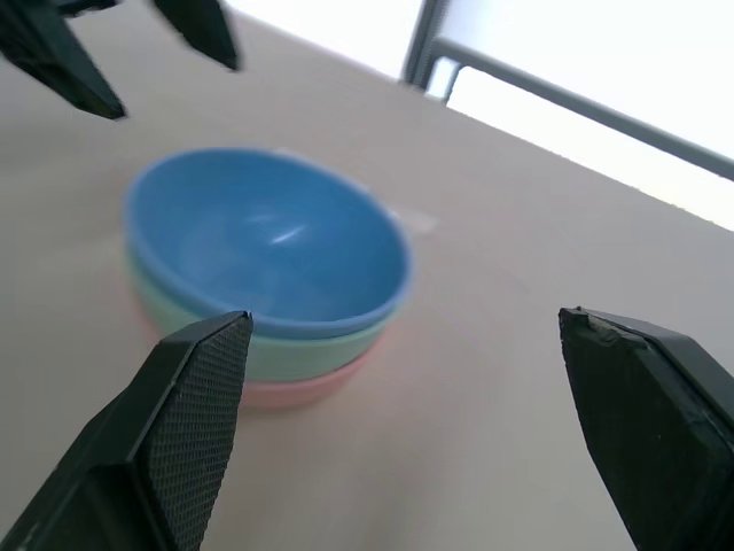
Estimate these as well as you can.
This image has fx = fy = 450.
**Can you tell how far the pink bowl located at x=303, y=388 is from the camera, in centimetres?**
23.0cm

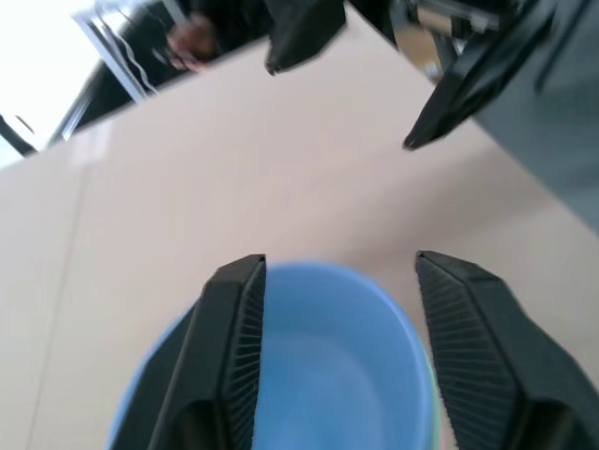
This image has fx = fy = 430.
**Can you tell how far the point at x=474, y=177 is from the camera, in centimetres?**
30.6cm

